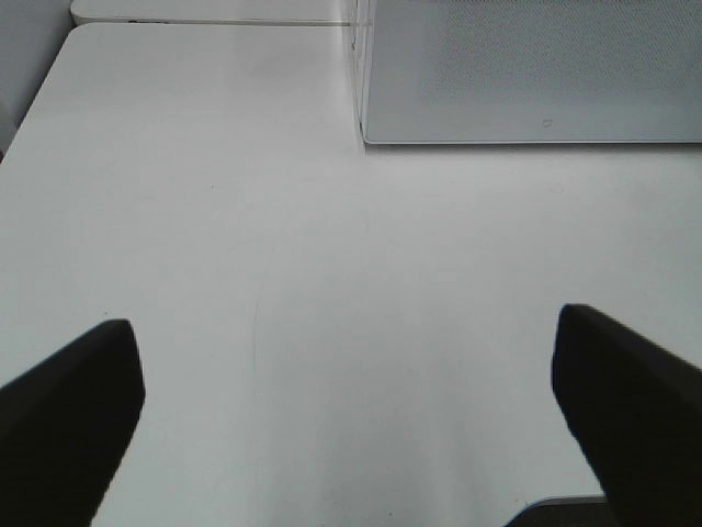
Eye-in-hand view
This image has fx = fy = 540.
more distant of pixel (x=260, y=315) / pixel (x=126, y=512) = Pixel (x=260, y=315).
pixel (x=629, y=456) depth estimate = 98 mm.
Euclidean pixel (x=61, y=253)–pixel (x=251, y=453) = 237 mm.
pixel (x=466, y=68) compared to pixel (x=682, y=473), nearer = Pixel (x=682, y=473).
